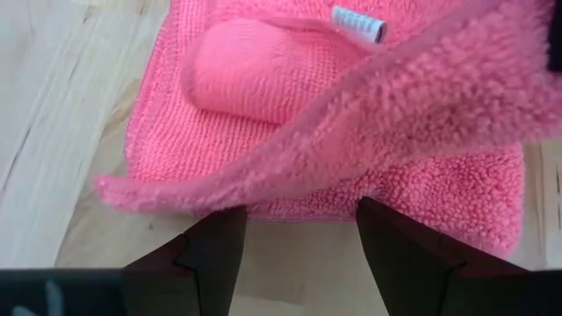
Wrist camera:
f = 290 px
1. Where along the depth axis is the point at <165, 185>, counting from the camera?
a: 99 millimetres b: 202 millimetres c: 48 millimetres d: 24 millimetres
a
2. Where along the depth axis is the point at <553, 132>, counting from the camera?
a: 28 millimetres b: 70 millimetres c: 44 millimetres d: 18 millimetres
b
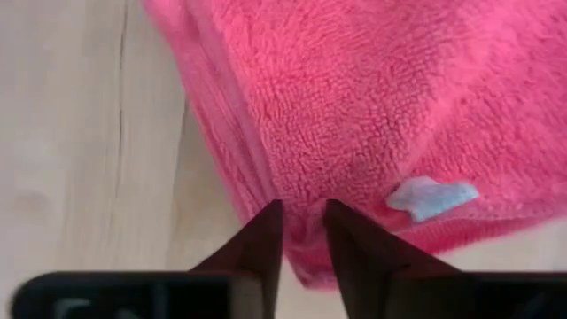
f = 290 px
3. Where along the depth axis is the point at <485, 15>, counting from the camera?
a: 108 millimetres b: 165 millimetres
a
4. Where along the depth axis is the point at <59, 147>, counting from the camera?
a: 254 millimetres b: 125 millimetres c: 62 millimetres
b
